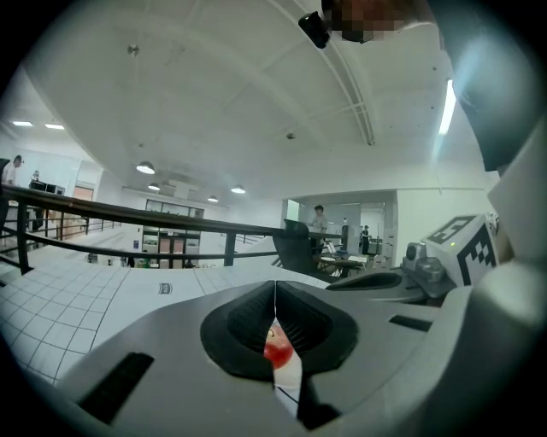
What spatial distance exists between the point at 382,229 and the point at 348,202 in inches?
63.55

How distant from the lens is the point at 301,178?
13.104 ft

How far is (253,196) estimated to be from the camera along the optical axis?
5321mm

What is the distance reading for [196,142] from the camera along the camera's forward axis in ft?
10.986

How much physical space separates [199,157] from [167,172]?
2.221 metres

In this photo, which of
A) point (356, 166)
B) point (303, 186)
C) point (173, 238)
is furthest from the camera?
point (173, 238)

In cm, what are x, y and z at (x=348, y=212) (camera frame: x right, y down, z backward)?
(284.8, -19.5, -453.8)

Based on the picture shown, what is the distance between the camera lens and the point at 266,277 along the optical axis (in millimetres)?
632

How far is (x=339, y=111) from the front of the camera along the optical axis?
5.930 feet

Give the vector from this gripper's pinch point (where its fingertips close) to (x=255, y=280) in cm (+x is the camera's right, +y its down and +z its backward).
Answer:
(-9.4, 25.3, -47.2)

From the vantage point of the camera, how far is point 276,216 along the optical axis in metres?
4.711

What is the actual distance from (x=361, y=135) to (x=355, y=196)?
7.387 feet

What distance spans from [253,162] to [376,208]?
16.065 feet

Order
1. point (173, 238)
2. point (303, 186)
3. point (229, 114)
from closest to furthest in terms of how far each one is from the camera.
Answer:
point (229, 114) → point (303, 186) → point (173, 238)

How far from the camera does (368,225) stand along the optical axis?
417.8 centimetres

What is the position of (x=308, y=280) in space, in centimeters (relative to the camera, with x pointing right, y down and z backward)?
(18.1, 33.7, -63.1)

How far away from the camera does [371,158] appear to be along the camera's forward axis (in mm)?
2661

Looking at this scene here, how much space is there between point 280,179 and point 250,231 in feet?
12.640

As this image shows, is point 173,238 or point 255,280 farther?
point 173,238

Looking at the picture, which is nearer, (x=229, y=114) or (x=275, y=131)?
(x=229, y=114)

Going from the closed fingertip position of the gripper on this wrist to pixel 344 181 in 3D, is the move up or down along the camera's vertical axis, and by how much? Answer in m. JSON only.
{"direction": "up", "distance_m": 1.021}

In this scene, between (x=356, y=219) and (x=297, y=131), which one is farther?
(x=356, y=219)

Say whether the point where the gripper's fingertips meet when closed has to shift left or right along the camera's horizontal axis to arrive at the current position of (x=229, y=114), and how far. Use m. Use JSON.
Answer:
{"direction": "left", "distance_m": 1.064}

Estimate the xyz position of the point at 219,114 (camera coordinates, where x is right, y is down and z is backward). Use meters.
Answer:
(-1.307, -2.459, -2.467)

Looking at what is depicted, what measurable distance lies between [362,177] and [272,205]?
10.266ft

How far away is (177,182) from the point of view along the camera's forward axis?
4.720m

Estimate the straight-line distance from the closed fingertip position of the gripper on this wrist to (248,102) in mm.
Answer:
3308
